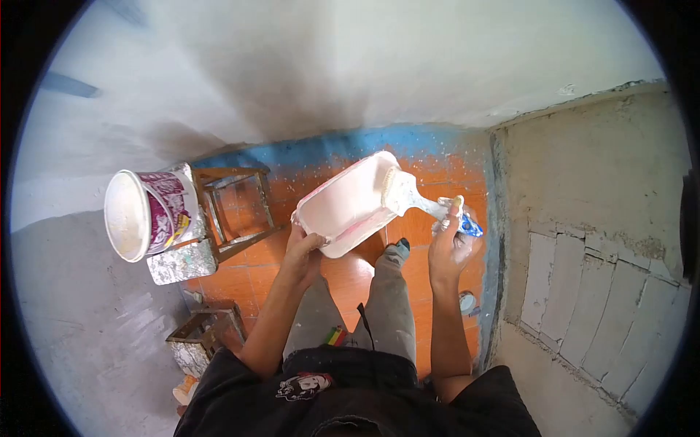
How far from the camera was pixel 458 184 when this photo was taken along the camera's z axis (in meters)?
1.220

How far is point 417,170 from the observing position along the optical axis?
1.187m

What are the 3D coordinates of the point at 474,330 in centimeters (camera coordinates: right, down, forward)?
(91.0, 79.2, 140.1)

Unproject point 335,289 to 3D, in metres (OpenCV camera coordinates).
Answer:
(-0.116, 0.375, 1.302)

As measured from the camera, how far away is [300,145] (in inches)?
45.02

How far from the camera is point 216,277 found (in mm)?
1202

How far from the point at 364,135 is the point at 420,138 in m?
0.317

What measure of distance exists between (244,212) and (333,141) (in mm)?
638

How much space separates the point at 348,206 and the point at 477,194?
44.13 inches

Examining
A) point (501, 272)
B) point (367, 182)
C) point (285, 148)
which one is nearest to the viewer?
point (367, 182)

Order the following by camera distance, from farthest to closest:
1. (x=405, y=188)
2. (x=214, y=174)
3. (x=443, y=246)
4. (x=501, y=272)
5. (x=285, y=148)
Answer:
(x=501, y=272) > (x=285, y=148) > (x=214, y=174) > (x=405, y=188) > (x=443, y=246)

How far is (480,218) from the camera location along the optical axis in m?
1.261

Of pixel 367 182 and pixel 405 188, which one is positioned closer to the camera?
pixel 405 188

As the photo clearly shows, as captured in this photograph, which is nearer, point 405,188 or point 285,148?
point 405,188

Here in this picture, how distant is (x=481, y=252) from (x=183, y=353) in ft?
6.149

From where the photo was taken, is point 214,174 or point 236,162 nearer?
point 214,174

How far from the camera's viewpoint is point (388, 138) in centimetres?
116.4

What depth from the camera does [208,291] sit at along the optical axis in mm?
1215

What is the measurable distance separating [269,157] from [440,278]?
1112mm

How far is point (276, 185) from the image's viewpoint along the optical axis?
1.116 meters

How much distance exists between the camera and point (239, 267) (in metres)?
1.205

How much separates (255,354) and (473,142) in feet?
4.745

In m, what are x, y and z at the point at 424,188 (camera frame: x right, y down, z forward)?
(0.387, -0.214, 1.205)
